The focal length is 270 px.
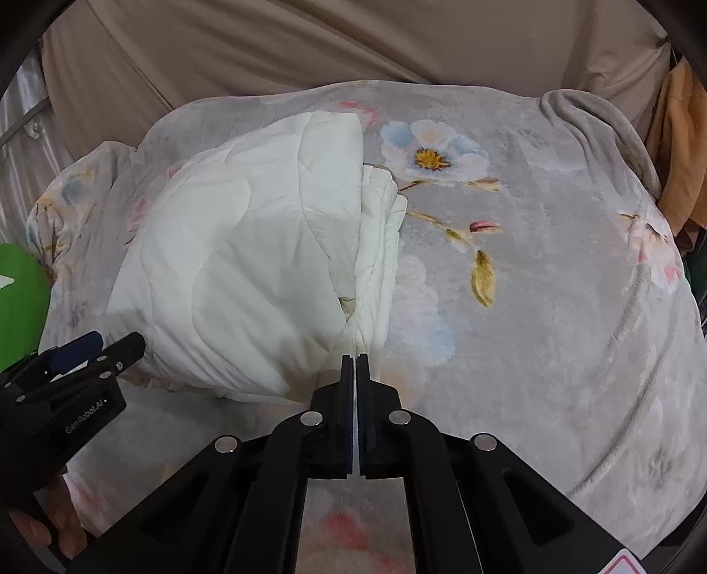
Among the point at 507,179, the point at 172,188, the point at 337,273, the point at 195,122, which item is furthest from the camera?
the point at 195,122

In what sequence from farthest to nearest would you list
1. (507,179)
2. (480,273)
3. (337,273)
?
(507,179), (480,273), (337,273)

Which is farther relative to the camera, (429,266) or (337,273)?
(429,266)

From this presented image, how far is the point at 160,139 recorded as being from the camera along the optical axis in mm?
445

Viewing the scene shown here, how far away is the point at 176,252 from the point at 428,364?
0.715 feet

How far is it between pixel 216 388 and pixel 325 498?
123 mm

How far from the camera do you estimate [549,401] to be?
19.2 cm

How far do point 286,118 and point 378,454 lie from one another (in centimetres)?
27.7

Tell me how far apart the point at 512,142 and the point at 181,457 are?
2.085 ft

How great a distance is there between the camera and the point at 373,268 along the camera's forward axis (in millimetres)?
181

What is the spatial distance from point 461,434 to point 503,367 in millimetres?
72

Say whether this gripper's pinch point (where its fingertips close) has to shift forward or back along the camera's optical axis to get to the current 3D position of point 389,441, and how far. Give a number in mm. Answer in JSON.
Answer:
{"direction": "back", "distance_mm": 58}

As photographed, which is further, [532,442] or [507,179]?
[507,179]

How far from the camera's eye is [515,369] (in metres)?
0.213

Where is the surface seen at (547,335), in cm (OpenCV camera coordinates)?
(19.2, 3.8, 22.3)

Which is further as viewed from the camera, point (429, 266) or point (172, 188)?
point (429, 266)

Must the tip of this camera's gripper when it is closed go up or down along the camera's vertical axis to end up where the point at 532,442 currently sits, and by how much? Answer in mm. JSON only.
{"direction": "down", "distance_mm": 90}

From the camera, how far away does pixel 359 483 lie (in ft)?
0.588

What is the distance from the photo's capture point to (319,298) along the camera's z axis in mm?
134

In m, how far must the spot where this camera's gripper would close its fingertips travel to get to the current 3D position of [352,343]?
0.016

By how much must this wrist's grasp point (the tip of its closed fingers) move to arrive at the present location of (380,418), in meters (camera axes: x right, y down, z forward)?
(0.007, 0.002, -0.048)

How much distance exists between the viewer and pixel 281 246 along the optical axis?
5.99 inches

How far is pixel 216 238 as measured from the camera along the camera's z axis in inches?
6.29

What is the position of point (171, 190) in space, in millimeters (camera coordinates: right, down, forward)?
(-171, -100, 200)

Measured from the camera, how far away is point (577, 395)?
18.8 cm

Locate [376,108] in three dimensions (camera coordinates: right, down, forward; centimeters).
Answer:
(3.9, -34.0, 40.8)

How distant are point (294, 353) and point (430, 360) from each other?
0.451 feet
